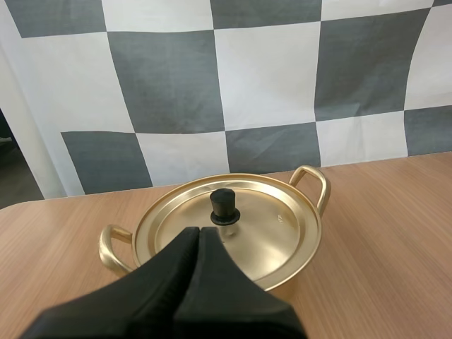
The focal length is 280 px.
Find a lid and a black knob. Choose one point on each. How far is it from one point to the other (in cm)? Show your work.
Lid: pixel (270, 232), depth ≈ 24.2 cm
Black knob: pixel (224, 215), depth ≈ 24.4 cm
Difference in the image plane ≈ 4.3 cm
Depth difference = 24.4 − 24.2 = 0.2 cm
Distance = √(difference in the image plane² + depth difference²) = √(4.3² + 0.2²) = 4.3 cm
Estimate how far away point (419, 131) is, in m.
0.476
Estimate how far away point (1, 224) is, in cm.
40.8
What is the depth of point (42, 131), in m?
0.492
